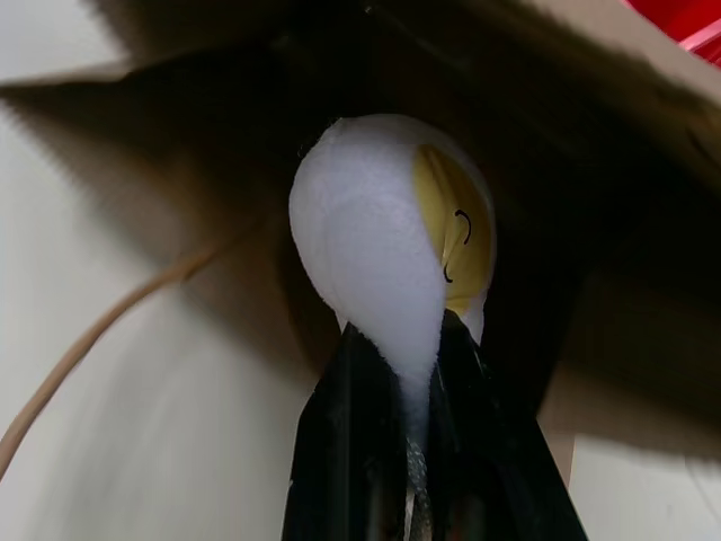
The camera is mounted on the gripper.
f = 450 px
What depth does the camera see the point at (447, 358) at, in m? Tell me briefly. Looks like 0.067 metres.
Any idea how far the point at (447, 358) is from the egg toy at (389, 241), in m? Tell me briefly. The distance is about 0.020 metres.
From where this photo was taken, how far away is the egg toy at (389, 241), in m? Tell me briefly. The depth is 0.068 metres.
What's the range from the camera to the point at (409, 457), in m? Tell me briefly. The point at (409, 457) sits about 0.065 metres away.
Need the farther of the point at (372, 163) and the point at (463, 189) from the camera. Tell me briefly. The point at (463, 189) is deeper.
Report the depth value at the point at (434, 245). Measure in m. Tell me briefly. Approximately 0.072 metres.
